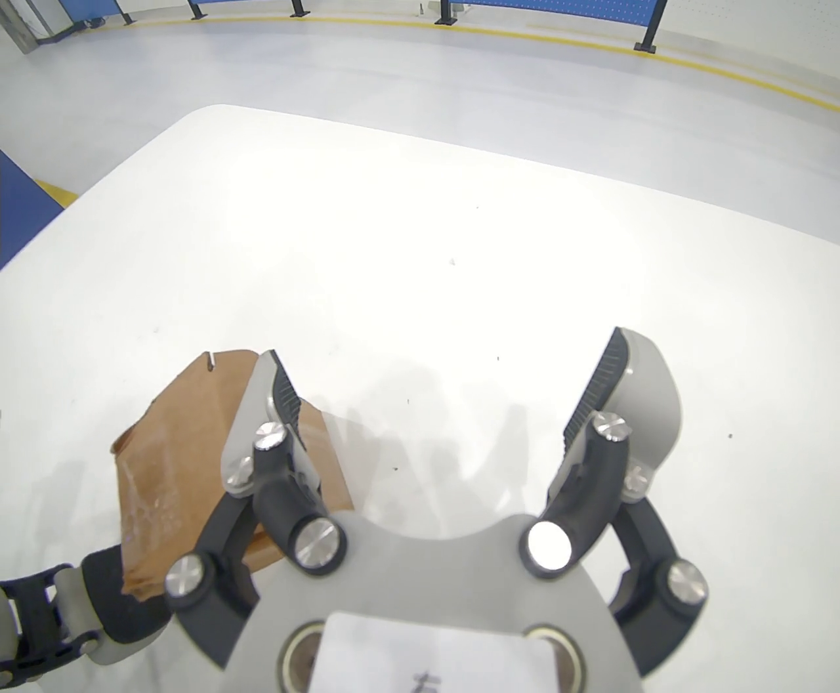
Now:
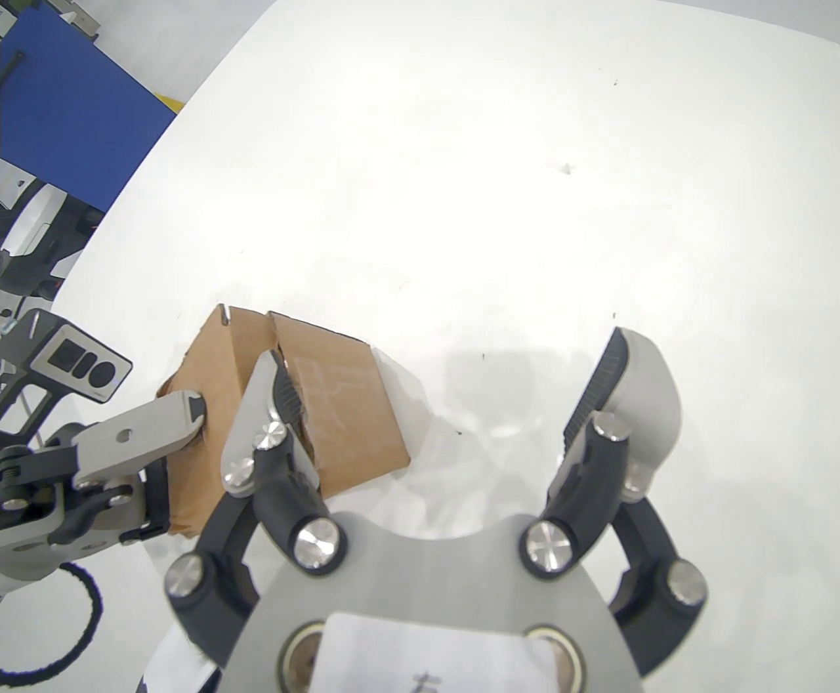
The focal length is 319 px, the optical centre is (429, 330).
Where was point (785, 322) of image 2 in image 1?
[594, 353]
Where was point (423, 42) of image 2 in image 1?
[332, 169]
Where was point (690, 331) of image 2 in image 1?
[541, 365]
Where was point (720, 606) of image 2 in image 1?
[608, 559]
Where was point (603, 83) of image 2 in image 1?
[464, 209]
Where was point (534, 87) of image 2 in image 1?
[418, 208]
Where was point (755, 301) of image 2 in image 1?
[574, 342]
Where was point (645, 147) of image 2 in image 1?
[495, 250]
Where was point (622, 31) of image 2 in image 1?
[472, 176]
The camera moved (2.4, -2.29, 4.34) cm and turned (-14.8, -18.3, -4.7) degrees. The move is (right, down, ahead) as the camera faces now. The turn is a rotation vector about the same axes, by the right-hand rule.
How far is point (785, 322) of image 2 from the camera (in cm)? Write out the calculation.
In image 1: (594, 353)
Lens distortion: too large to triangulate
Depth by eye: about 15.1 cm
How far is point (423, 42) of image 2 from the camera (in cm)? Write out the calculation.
In image 1: (332, 169)
Lens distortion: too large to triangulate
Depth by eye: about 29.2 cm
